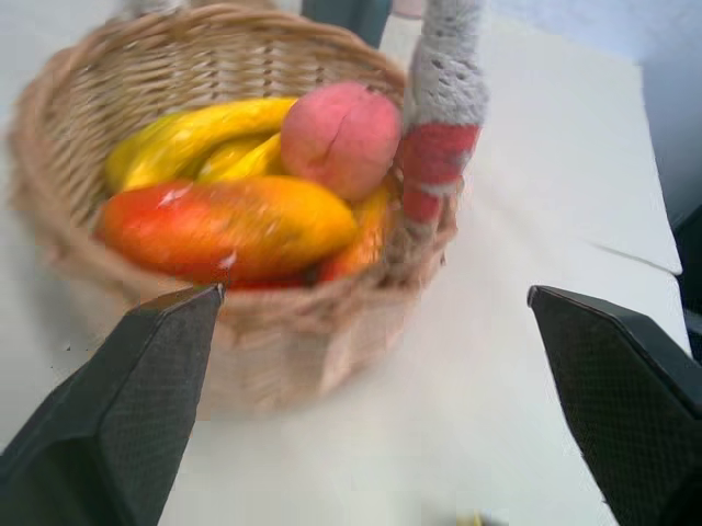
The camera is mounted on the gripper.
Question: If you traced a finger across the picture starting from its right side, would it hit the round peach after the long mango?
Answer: no

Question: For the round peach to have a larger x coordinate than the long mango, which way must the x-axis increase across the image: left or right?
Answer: right

